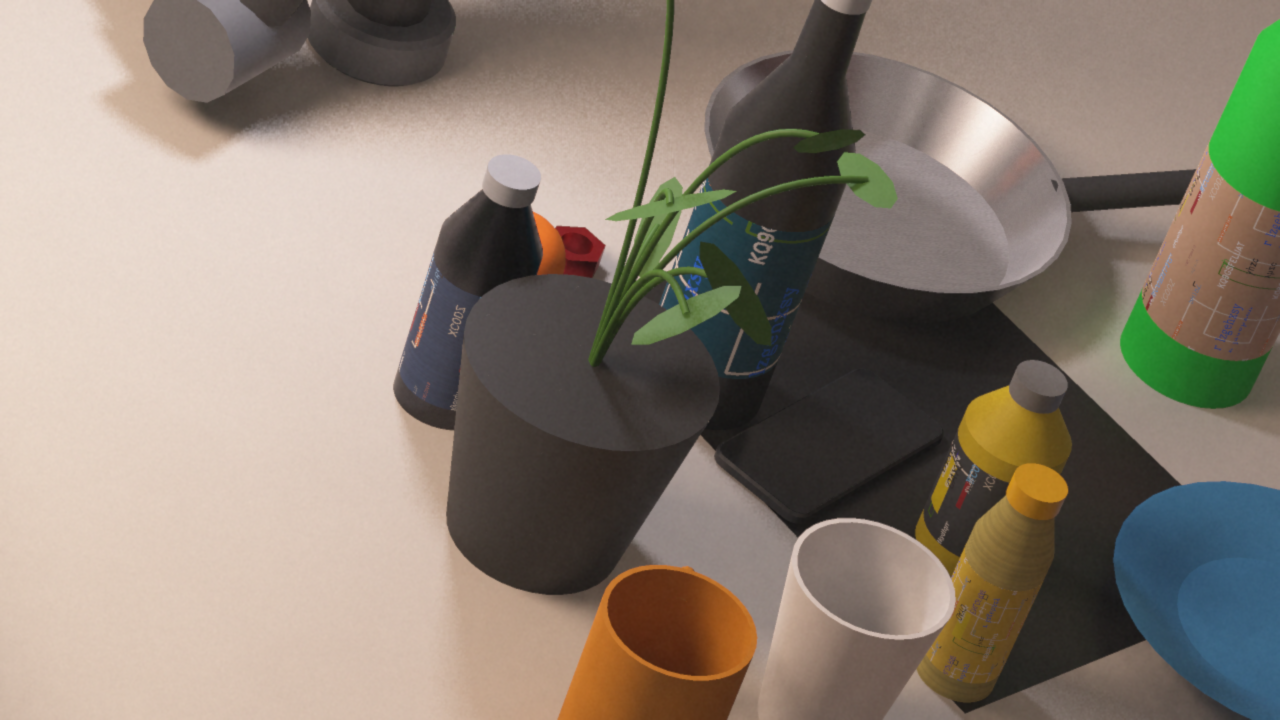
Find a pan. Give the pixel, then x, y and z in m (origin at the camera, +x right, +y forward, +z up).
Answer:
(950,195), at (0.199, 2.488, 0.105)

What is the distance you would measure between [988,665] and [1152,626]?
0.131 metres

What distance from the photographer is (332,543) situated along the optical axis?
6.853 ft

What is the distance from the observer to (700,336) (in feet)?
7.248

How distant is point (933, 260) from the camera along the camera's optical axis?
242.9cm

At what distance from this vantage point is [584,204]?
2382 mm

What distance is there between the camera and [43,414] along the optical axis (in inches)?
82.83

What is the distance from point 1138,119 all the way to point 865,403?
43.2 cm

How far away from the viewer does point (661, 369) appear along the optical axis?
6.800 feet

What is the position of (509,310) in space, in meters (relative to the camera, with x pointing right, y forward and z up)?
(-0.070, 2.075, 0.026)

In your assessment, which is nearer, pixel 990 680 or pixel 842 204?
pixel 990 680

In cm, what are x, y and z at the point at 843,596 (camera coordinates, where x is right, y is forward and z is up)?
(10.9, 207.7, -12.6)

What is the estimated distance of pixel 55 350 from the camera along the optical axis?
2146 mm

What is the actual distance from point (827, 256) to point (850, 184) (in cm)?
38.3

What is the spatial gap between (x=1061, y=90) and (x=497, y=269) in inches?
25.24

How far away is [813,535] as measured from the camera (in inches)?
80.25

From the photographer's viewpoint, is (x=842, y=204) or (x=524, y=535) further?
(x=842, y=204)

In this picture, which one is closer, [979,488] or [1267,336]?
[979,488]
